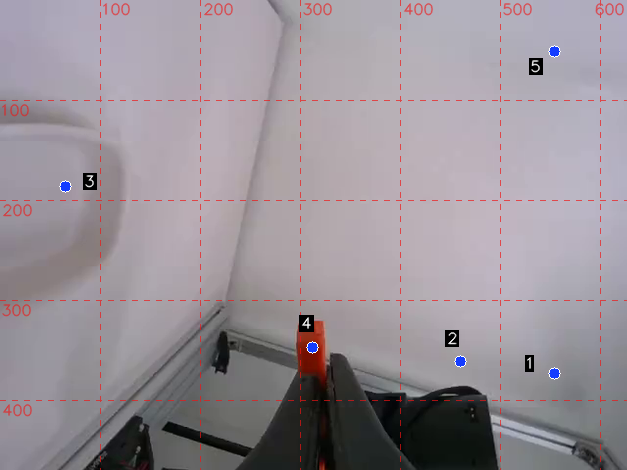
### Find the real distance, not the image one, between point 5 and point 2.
708mm

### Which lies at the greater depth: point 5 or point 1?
point 1

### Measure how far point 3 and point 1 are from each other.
1065mm

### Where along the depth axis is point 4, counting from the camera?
76mm

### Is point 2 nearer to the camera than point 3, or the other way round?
point 3

